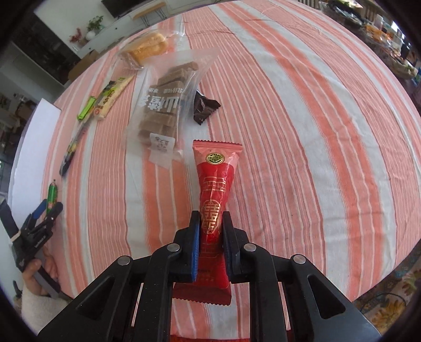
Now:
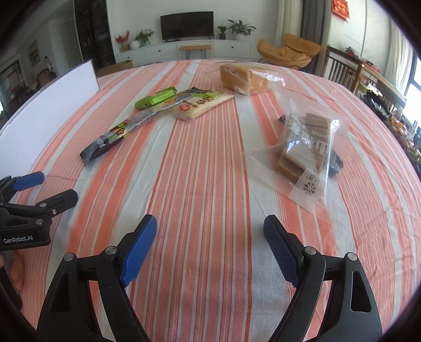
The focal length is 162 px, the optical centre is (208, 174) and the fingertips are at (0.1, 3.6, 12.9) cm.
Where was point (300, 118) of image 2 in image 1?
[156, 82]
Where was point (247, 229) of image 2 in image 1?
[124, 193]
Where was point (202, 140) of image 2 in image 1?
[108, 132]
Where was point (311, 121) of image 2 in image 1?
[166, 78]
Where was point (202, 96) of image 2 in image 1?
[107, 94]
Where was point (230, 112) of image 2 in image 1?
[129, 94]
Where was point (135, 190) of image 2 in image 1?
[83, 183]
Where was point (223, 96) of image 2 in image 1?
[124, 82]
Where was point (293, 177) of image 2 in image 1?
[148, 142]
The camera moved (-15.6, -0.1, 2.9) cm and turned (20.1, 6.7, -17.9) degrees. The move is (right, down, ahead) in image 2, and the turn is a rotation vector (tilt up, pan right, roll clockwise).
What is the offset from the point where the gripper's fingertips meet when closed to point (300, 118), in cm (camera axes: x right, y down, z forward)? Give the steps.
Same point in image 1: (156, 82)
Lens distortion: too large to triangulate
Depth ≈ 14.9 cm
Right of the camera ≈ 10.1 cm
Down from the camera ≈ -6.1 cm
Offset = (right, down, depth) - fingertips = (10.1, -6.1, 14.9) - (0.1, 3.6, 12.9) = (10.0, -9.7, 2.0) cm
Between the fingers? no
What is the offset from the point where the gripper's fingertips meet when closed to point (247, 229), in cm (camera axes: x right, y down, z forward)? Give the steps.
Same point in image 1: (124, 193)
Lens distortion: too large to triangulate
Depth ≈ 11.6 cm
Right of the camera ≈ 3.0 cm
Down from the camera ≈ 4.2 cm
Offset = (right, down, depth) - fingertips = (3.0, 4.2, 11.6) - (0.1, 3.6, 12.9) = (2.9, 0.6, -1.3) cm
Between the fingers? maybe
